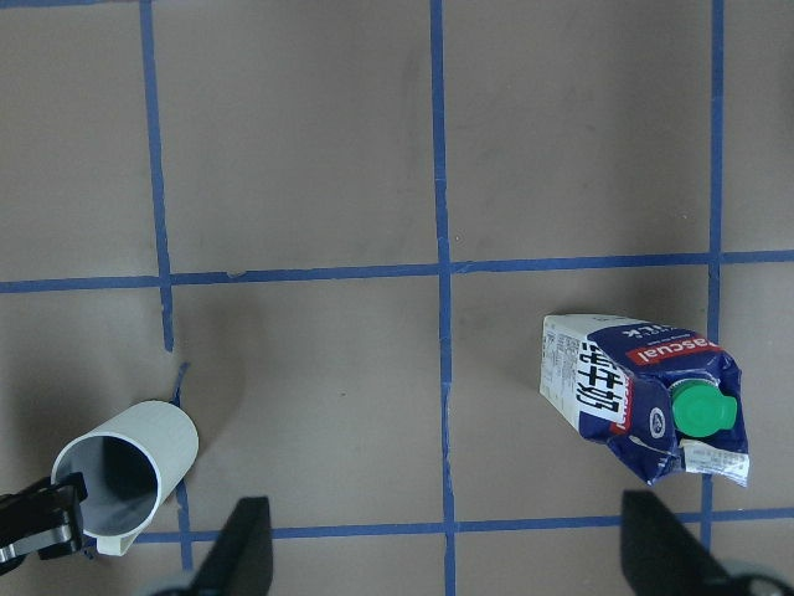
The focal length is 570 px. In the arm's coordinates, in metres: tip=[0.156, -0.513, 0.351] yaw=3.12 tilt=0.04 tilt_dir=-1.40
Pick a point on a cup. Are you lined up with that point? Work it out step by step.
Cup: at (153, 453)
Going straight down, the gripper lands at: (417, 341)
Gap right in the image ≈ -0.202 m
Gap up in the image ≈ -0.070 m
Image right, in the arm's axes = (cos(yaw), sin(yaw)) = (cos(3.12), sin(3.12)) = (-1.000, 0.022)
Image up, in the arm's axes = (-sin(yaw), cos(yaw)) = (-0.022, -1.000)
Move = gap right × image right + gap up × image up = -0.202 × (-1.000, 0.022) + (-0.070) × (-0.022, -1.000) = (0.204, 0.066) m
Target = tip + move = (0.156, -0.513) + (0.204, 0.066) = (0.360, -0.447) m
Distance to move = √(0.204² + 0.066²) = 0.214 m
Lined up (within 0.02 m)? 0.214 ≥ 0.02, so no
